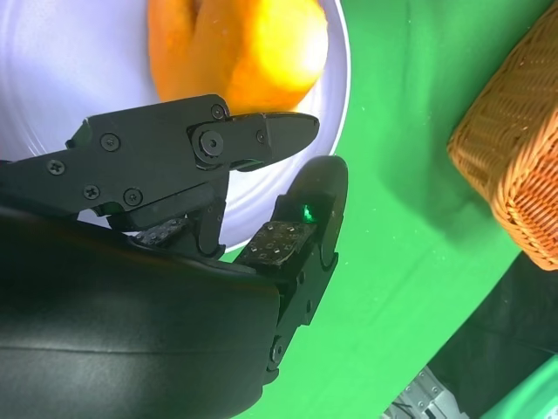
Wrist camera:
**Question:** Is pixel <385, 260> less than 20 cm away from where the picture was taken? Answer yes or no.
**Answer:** No

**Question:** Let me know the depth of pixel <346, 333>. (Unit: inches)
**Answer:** From the viewpoint of this photo, pixel <346, 333> is 14.5 in away.

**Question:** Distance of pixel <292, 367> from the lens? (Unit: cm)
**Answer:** Pixel <292, 367> is at a depth of 35.8 cm.

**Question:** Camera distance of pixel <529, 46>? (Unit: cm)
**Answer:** Pixel <529, 46> appears at a camera distance of 27.8 cm.

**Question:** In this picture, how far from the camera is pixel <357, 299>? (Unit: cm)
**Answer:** From the viewpoint of this photo, pixel <357, 299> is 35.0 cm away.

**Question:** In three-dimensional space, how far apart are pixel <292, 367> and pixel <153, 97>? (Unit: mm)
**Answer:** Measured in 3D, the distance from pixel <292, 367> to pixel <153, 97> is 298 mm.

